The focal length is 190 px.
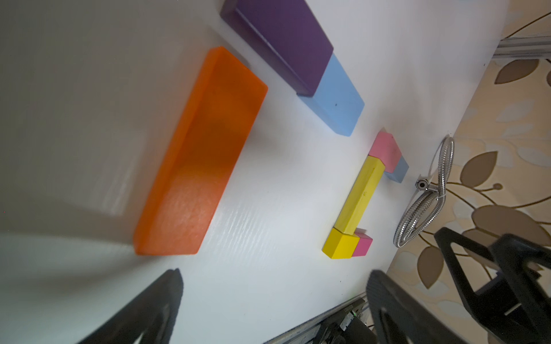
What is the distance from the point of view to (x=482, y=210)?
20.11 inches

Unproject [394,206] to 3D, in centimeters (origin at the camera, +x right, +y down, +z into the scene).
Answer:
(22.9, 6.3, 36.9)

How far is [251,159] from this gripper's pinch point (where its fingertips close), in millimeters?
64

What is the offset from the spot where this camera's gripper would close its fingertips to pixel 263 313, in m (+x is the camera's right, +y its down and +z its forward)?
(-0.012, 0.081, 0.094)

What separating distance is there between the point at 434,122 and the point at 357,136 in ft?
0.898

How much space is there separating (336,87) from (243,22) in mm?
71

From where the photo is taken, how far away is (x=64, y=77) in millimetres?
62

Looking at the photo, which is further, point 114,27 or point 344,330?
point 344,330

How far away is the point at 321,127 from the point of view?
0.503ft

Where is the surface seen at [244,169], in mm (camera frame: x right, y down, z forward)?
(-19, -1, 118)

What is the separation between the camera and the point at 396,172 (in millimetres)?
265

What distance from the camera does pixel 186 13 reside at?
76 mm

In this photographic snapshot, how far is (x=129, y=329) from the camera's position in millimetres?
62

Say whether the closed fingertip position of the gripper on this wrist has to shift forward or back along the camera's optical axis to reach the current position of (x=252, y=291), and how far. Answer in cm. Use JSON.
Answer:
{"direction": "forward", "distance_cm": 7.1}

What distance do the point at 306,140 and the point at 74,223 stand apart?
13.1 centimetres

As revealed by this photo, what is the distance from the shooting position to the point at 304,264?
21.1cm

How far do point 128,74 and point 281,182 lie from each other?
10.3cm

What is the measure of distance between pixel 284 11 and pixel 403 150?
0.289 m

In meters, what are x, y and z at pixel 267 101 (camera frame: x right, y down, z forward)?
(-0.004, -0.039, 0.113)

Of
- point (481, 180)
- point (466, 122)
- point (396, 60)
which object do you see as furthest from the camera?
point (466, 122)

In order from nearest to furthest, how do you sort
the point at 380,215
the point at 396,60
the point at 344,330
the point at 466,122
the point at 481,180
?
the point at 396,60, the point at 380,215, the point at 344,330, the point at 481,180, the point at 466,122

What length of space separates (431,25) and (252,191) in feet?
0.888

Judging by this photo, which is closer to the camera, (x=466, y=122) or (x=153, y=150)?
(x=153, y=150)

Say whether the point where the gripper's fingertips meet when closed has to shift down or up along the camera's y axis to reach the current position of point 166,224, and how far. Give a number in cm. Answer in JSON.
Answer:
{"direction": "up", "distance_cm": 2.8}

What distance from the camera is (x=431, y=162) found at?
0.451 m

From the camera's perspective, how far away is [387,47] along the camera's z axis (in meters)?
0.175

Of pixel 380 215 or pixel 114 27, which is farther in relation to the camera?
pixel 380 215
